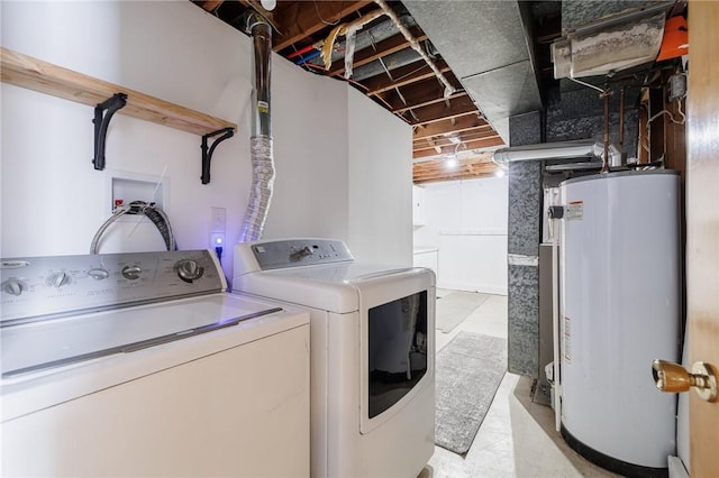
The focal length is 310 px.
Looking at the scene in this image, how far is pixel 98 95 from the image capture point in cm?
116

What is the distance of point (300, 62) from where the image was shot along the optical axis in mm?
2184

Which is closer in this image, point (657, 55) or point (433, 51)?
point (657, 55)

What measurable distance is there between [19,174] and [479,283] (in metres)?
6.45

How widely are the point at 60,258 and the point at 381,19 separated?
6.61ft

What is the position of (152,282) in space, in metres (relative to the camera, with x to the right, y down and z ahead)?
(-0.79, 0.16, 1.17)

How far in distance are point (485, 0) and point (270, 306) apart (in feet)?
5.02

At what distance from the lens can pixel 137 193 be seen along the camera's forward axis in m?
1.39

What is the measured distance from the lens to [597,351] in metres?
1.68

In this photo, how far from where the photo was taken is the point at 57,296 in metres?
0.95

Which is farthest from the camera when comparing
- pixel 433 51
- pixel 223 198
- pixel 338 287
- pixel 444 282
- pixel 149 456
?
pixel 444 282

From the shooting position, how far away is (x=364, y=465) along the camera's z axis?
111 cm

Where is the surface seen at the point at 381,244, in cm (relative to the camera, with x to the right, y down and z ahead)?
(20, 5, 276)

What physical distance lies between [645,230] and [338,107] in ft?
6.64

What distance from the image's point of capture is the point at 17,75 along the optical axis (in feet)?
3.31

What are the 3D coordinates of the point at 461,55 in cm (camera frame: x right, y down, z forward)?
(57, -103, 174)

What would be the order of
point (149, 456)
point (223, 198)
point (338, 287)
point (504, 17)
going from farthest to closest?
point (223, 198) > point (504, 17) > point (338, 287) > point (149, 456)

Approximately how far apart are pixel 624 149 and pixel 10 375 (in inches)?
133

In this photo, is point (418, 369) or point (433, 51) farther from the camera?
point (433, 51)

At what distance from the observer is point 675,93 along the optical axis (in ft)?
5.45

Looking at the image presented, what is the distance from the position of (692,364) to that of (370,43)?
2105mm

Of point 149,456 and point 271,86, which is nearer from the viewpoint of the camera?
point 149,456

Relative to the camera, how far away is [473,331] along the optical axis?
3.91m
